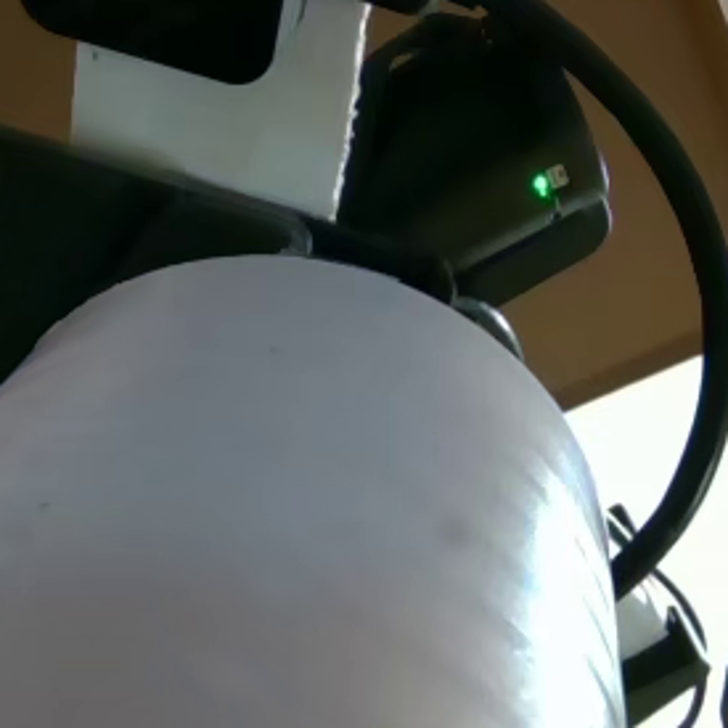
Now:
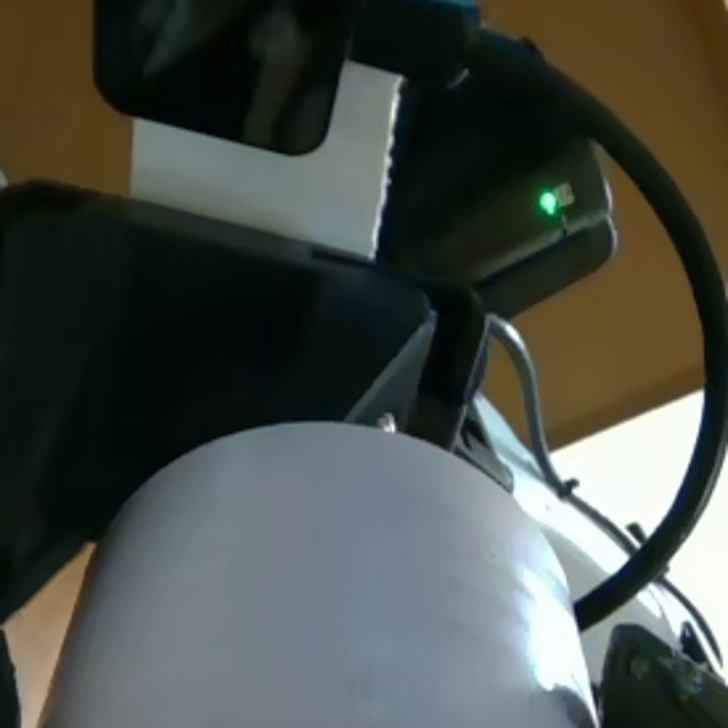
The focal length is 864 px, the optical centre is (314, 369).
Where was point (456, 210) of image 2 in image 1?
[432, 186]
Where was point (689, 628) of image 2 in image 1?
[674, 613]
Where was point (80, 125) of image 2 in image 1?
[48, 96]
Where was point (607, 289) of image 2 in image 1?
[586, 263]
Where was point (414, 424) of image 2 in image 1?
moved
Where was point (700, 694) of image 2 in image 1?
on the gripper
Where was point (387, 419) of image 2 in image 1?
moved
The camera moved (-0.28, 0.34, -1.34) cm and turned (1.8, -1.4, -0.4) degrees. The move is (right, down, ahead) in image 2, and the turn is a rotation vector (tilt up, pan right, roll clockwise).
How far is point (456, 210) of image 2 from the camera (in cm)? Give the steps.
Same point in image 1: (432, 186)
Lens distortion: small
With the camera's turn undone = (432, 186) rotated by (-1.8, 1.4, 0.4) degrees = (454, 214)
Shift in y = 214 − 210 = 4 px, too small to triangulate
Estimated depth ≈ 22.5 cm
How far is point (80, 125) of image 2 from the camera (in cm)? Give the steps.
Same point in image 1: (48, 96)
Lens distortion: small
With the camera's turn undone = (48, 96) rotated by (-1.8, 1.4, 0.4) degrees = (75, 126)
Shift in x = 75 − 80 = -5 px, too small to triangulate
Estimated depth ≈ 97.4 cm
